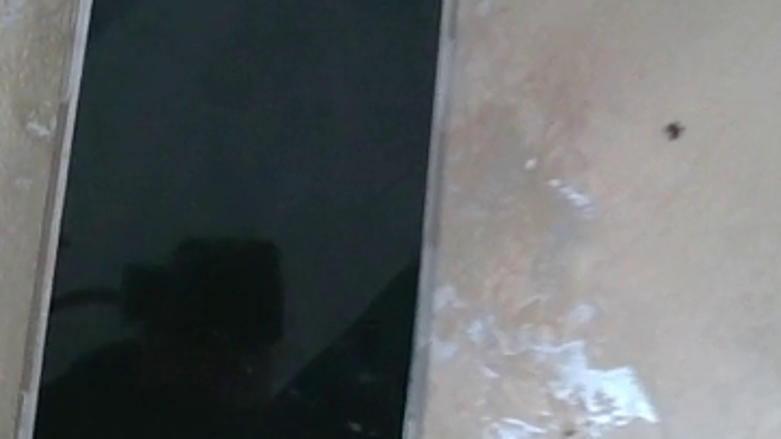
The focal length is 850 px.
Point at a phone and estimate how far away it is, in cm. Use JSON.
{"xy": [236, 167], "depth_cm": 16.4}
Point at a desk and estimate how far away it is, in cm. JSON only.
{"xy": [777, 27], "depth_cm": 20.2}
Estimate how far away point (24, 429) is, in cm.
15.3
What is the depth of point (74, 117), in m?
0.160
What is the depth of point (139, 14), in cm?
16.3
